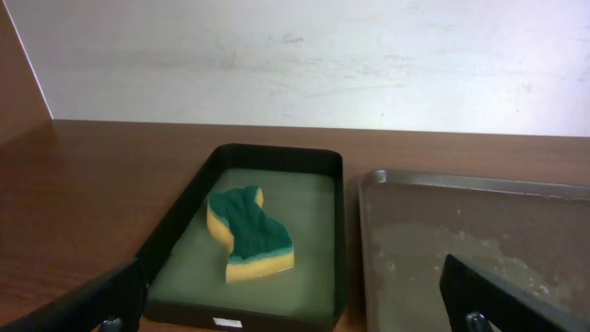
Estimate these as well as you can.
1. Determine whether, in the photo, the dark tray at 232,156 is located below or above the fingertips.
above
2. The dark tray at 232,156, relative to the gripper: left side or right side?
left
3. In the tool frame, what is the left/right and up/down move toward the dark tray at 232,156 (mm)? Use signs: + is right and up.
(-98, -117)
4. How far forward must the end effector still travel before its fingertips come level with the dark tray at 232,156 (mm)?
352
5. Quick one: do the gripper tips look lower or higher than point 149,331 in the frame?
higher
